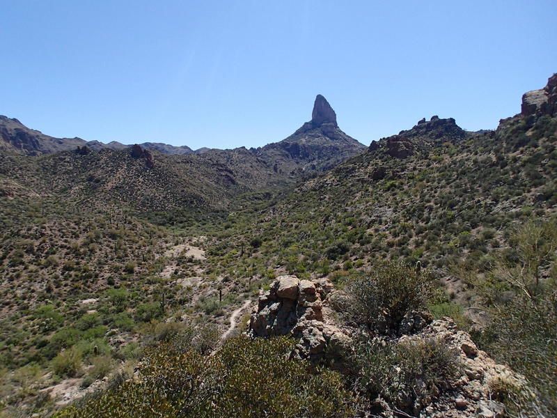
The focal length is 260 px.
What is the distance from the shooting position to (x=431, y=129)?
69.9 m

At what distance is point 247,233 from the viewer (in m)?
44.0

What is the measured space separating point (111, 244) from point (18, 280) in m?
9.85

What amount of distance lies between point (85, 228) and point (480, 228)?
41544 mm

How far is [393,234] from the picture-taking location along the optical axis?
22156mm

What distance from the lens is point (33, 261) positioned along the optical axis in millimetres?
25391

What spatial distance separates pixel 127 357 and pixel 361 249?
1763 centimetres

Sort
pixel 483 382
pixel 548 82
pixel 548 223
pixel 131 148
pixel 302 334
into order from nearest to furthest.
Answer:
pixel 483 382, pixel 302 334, pixel 548 223, pixel 548 82, pixel 131 148

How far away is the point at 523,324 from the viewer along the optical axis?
20.6 feet

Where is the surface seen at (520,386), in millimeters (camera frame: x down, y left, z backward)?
(3315, -4508, -4801)

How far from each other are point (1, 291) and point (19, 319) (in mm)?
5380

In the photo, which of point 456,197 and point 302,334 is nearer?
point 302,334

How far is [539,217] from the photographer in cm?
1509

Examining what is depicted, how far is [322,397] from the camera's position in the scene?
5332 millimetres

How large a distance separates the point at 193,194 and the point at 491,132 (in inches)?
2372

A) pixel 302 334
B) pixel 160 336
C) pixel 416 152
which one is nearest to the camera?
pixel 302 334

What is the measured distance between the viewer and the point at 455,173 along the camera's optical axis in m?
29.0

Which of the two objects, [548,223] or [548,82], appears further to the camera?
[548,82]

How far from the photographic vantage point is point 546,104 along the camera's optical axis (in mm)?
29781

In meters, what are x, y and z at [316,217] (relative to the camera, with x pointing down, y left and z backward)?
(1.26, -5.48, -37.22)

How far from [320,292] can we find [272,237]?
26.4 metres

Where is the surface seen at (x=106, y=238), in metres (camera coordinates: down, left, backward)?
(3.79, 21.96, -32.97)

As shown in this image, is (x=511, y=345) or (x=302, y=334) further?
(x=302, y=334)
